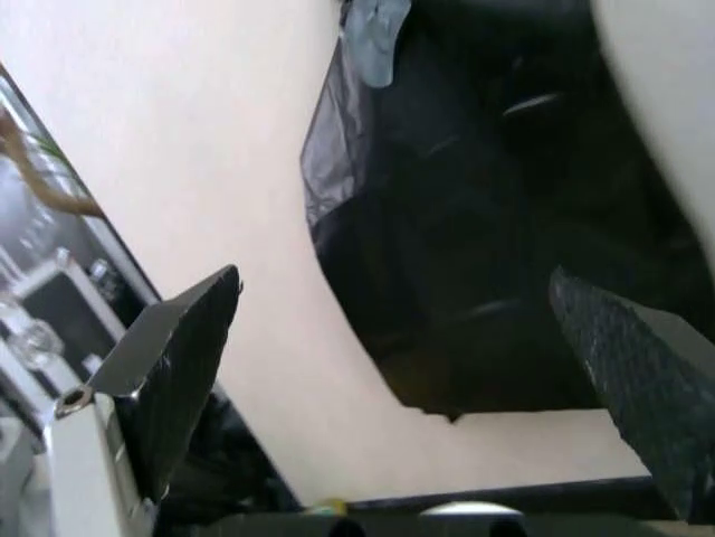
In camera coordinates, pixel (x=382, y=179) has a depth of 34 cm.
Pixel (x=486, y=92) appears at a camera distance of 28 cm.
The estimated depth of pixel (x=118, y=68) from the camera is 52 cm.
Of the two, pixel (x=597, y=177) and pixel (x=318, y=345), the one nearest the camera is pixel (x=597, y=177).
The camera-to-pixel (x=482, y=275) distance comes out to 34 cm.
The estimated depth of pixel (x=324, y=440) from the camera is 68 cm.
